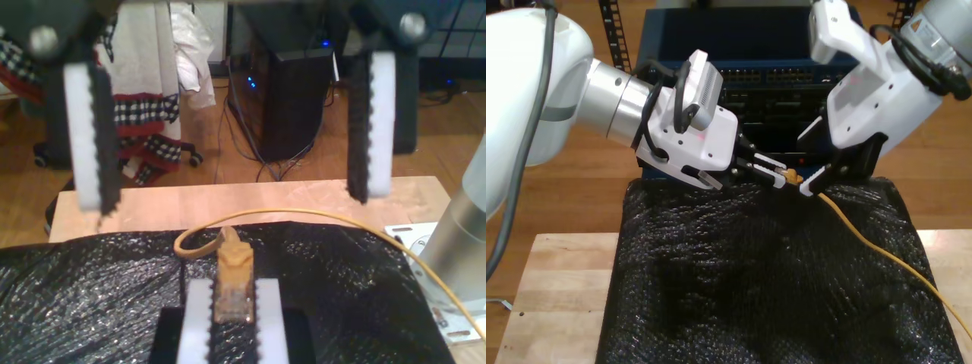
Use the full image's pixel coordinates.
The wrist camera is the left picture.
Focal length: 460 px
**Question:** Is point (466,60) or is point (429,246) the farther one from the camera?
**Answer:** point (466,60)

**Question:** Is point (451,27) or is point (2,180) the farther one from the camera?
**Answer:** point (451,27)

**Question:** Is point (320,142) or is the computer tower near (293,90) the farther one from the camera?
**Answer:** point (320,142)

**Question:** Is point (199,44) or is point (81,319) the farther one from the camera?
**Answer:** point (199,44)

